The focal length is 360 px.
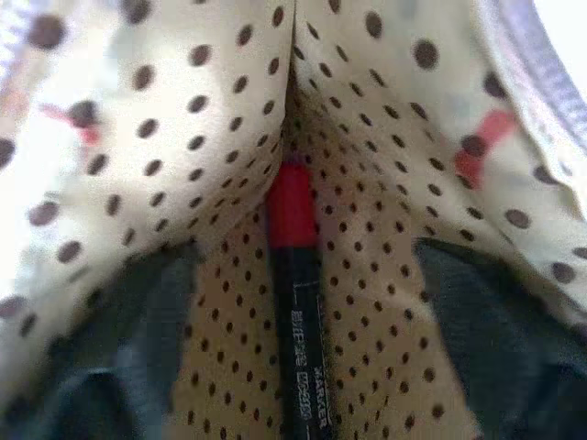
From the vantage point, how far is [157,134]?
7.0cm

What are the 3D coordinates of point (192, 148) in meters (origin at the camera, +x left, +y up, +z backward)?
(0.021, 0.016, -0.079)

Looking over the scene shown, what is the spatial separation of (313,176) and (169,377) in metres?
0.09

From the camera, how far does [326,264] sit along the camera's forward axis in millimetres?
143

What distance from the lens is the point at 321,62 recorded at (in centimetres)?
9.2

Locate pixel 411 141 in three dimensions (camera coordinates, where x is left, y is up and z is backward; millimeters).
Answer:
(-30, 19, -87)

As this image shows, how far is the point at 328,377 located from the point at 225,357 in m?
0.04

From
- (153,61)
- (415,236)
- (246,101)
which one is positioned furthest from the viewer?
(415,236)

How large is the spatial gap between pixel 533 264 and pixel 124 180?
0.08 meters

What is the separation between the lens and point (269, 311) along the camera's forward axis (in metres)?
0.14

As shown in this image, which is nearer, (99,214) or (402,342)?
(99,214)

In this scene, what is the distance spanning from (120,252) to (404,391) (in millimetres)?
105

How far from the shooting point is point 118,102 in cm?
6.0

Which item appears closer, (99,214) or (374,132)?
(99,214)

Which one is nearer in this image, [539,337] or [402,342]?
[539,337]

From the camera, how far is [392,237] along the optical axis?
0.419 ft

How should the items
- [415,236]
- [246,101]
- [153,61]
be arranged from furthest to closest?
[415,236] > [246,101] > [153,61]

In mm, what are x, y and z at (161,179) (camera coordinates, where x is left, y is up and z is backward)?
(28, 9, -78)

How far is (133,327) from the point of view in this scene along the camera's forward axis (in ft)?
0.20

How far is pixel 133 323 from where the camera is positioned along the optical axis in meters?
0.06

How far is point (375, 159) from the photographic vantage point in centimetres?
11.4

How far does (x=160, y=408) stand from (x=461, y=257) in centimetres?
7.0

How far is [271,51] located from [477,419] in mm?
92
